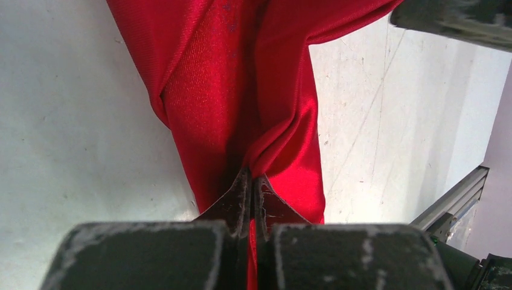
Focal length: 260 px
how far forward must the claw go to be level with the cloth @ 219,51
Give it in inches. ~1.2 in.
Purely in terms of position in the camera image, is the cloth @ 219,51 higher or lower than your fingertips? Higher.
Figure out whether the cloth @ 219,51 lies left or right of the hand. Left.
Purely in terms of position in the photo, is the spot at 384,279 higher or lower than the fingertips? Lower.
